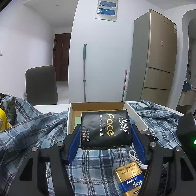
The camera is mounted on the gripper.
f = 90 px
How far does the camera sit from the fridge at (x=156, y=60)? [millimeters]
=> approximately 876 mm
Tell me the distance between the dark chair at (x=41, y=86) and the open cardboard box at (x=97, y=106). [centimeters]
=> approximately 79.4 cm
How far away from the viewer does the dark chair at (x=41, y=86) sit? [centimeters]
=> approximately 86.9 cm
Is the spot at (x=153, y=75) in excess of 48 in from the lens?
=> nope
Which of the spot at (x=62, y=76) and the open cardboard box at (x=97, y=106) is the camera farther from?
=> the spot at (x=62, y=76)
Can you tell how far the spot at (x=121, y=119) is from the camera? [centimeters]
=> approximately 11.2 cm
